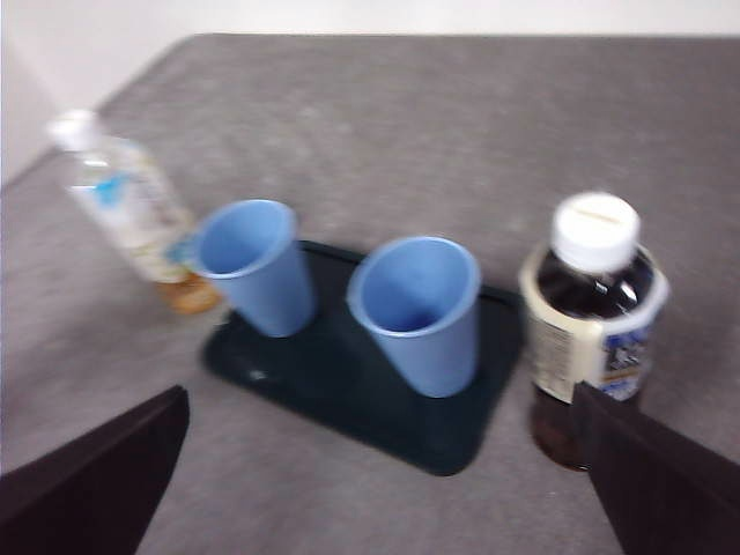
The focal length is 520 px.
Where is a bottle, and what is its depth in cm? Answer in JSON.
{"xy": [594, 289], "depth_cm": 22.5}
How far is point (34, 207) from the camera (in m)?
0.732
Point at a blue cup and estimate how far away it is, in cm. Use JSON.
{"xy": [412, 295], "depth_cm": 39.6}
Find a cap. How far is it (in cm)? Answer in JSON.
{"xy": [594, 224], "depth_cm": 21.3}
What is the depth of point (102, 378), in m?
0.500
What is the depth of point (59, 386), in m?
0.506
